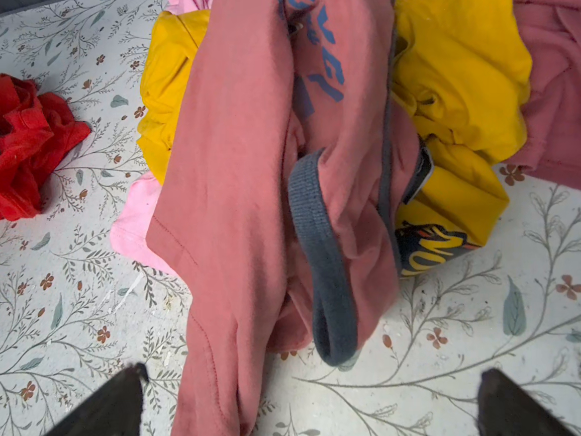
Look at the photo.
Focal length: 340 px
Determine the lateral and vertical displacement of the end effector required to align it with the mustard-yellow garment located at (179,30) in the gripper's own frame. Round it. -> The offset is 11cm to the left and 7cm up.
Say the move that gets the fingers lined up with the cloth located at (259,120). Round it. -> That's 3cm to the left and 4cm up.
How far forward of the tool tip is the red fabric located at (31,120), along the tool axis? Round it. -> It's 31cm.
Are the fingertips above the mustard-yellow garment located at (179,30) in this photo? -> No.
